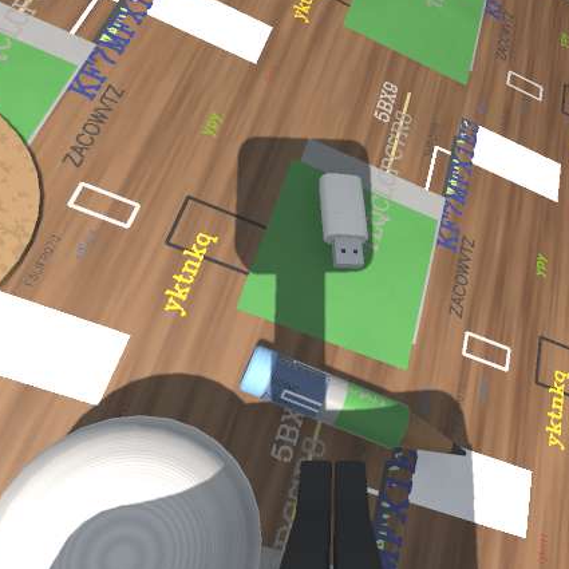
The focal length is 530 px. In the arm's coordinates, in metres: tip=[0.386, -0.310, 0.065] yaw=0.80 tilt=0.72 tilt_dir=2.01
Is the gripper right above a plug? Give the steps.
Plug: at (343, 218)
Where the gripper would land if it went straight down: (294, 484)
Gap right in the image ≈ 0.014 m
Gap up in the image ≈ 0.105 m
Image right, in the arm's axes = (cos(yaw), sin(yaw)) = (cos(0.80), sin(0.80)) = (0.697, 0.717)
Image up, in the arm's axes = (-sin(yaw), cos(yaw)) = (-0.717, 0.697)
Move = gap right * image right + gap up * image up = 0.014 * (0.697, 0.717) + 0.105 * (-0.717, 0.697) = (-0.066, 0.083) m
Target = tip + move = (0.386, -0.310) + (-0.066, 0.083) = (0.320, -0.227) m
Length of the move = sqrt((-0.066)^2 + 0.083^2) = 0.106 m
Lined up (within 0.02 m)? 0.106 >= 0.02, so no
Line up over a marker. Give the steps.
Marker: at (339, 403)
Where the gripper would land if it went straight down: (294, 484)
Gap right in the image ≈ 0.011 m
Gap up in the image ≈ 0.027 m
Image right, in the arm's axes = (cos(yaw), sin(yaw)) = (cos(0.80), sin(0.80)) = (0.697, 0.717)
Image up, in the arm's axes = (-sin(yaw), cos(yaw)) = (-0.717, 0.697)
Move = gap right * image right + gap up * image up = 0.011 * (0.697, 0.717) + 0.027 * (-0.717, 0.697) = (-0.012, 0.027) m
Target = tip + move = (0.386, -0.310) + (-0.012, 0.027) = (0.374, -0.283) m
Length of the move = sqrt((-0.012)^2 + 0.027^2) = 0.030 m
Lined up before the move (within 0.02 m)? 0.030 >= 0.02, so no
